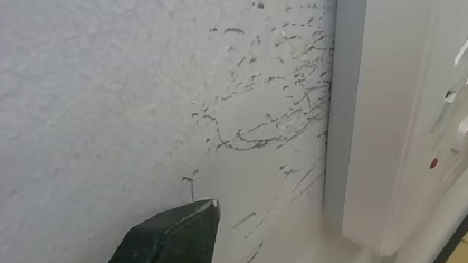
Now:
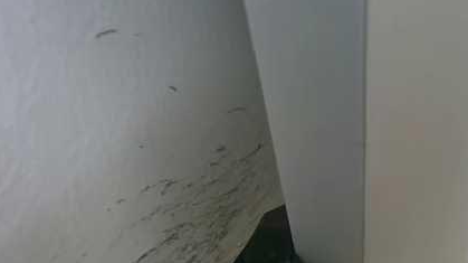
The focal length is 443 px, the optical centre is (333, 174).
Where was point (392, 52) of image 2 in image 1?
out of view
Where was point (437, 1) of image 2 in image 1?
out of view
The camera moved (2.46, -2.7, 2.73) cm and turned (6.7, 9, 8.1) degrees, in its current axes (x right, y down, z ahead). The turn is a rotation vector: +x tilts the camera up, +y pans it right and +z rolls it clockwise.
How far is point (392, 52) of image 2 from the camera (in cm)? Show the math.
Same point in image 1: out of view, so can't triangulate
Depth by eye ~ 4.7 cm
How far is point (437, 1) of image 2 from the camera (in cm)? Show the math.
Same point in image 1: out of view, so can't triangulate
Depth by eye ~ 4.4 cm
